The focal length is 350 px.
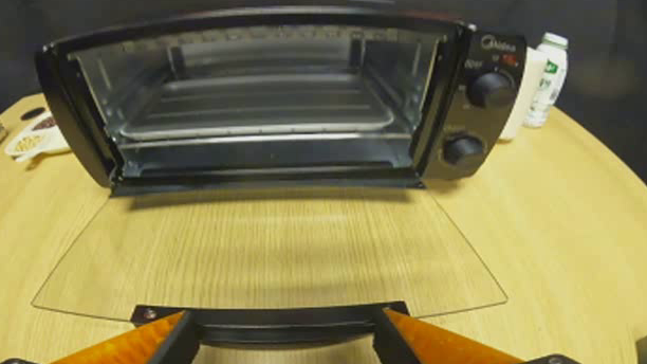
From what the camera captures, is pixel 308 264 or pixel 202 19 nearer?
pixel 202 19

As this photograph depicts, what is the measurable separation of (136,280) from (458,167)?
0.30m

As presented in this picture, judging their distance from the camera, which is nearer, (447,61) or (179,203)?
(447,61)

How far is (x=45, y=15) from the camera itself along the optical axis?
0.61 meters

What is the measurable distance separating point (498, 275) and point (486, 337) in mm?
69

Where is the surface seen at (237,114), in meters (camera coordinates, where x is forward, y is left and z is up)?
(0.326, 0.083, 0.076)

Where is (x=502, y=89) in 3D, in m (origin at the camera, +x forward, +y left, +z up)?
(0.232, -0.139, 0.082)

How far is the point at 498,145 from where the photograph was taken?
0.44 meters

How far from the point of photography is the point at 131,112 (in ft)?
1.02

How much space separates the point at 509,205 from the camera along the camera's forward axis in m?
0.34

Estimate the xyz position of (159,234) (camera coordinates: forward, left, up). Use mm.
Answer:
(288, 150, -54)

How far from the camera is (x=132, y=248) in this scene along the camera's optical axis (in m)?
0.27

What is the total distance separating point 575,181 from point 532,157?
0.08 meters

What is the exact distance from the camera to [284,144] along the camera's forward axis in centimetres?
31.7

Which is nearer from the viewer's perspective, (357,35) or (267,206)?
(357,35)

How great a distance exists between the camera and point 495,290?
0.858 ft

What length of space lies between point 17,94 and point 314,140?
1139 millimetres

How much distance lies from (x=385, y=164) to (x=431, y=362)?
9.03 inches

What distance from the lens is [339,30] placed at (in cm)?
21.9

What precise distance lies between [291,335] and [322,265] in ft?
0.36

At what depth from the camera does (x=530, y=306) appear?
0.814 ft
